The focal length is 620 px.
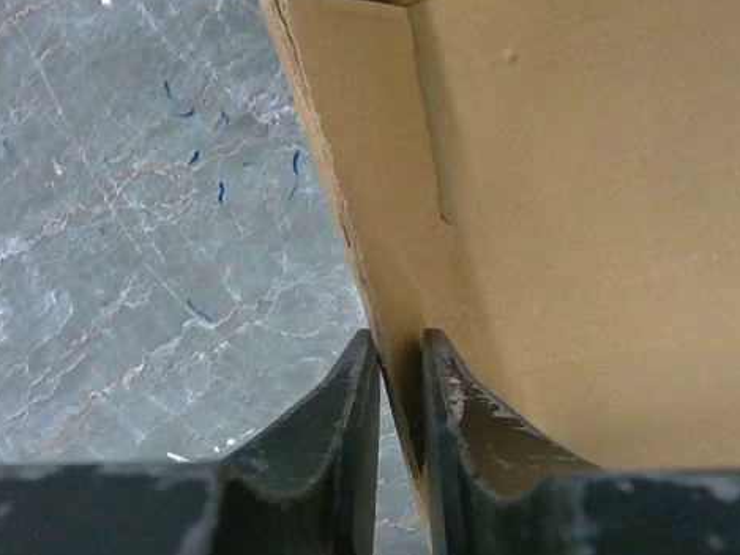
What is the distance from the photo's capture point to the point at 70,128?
0.205m

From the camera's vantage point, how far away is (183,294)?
21.2 cm

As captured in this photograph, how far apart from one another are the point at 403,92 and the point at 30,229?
0.487 ft

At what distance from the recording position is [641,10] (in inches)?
5.69

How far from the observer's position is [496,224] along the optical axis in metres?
0.166

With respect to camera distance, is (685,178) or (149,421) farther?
(149,421)

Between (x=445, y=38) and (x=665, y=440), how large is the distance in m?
0.129

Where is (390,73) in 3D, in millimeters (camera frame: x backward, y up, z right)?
(-144, 48, 5)

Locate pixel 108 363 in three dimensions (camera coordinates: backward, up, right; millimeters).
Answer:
(-229, -31, -95)

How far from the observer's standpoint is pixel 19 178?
0.216m

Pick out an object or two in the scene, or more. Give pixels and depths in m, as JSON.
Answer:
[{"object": "paper box", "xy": [647, 201], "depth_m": 0.157}]

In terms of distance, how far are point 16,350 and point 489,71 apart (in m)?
0.202

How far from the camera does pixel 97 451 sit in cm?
24.4

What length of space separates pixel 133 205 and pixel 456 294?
4.41 inches

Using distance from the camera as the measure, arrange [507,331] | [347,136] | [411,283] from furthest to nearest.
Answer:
1. [507,331]
2. [411,283]
3. [347,136]

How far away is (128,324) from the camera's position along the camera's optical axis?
22.2 centimetres

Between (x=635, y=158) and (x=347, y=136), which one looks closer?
(x=347, y=136)

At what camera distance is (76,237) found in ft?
0.711
